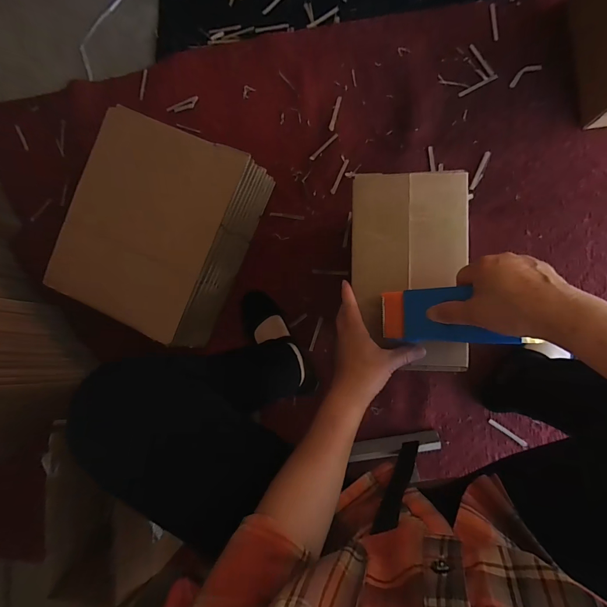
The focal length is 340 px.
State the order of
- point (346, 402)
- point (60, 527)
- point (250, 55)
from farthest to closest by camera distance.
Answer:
point (250, 55) > point (60, 527) > point (346, 402)

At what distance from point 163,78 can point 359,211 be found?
649mm

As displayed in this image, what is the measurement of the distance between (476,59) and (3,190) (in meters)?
1.093

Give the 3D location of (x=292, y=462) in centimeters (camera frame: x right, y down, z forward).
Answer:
(-1.1, 16.4, 35.0)

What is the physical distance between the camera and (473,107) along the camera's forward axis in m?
0.672

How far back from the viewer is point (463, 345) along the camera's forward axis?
17.25 inches

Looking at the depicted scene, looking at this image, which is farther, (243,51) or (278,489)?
(243,51)

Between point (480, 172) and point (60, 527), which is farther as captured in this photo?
point (480, 172)

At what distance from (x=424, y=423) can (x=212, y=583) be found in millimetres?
504

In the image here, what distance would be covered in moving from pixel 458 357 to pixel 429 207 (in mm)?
197

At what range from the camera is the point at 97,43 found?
0.817 m

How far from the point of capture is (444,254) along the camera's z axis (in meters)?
0.430

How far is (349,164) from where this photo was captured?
27.92 inches

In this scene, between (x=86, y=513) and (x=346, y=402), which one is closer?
(x=346, y=402)

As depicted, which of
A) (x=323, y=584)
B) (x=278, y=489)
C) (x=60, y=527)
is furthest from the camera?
(x=60, y=527)

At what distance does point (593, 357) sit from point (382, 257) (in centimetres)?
24.5

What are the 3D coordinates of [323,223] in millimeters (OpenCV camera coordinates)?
(42, -170, 725)

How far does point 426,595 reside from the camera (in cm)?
21.1

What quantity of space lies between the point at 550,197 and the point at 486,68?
284 mm

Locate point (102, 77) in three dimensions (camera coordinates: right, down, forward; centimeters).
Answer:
(-47.4, -53.2, 79.7)

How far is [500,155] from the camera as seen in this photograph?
662 mm

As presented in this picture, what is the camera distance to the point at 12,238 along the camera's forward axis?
0.815 metres

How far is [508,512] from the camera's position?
1.121 feet
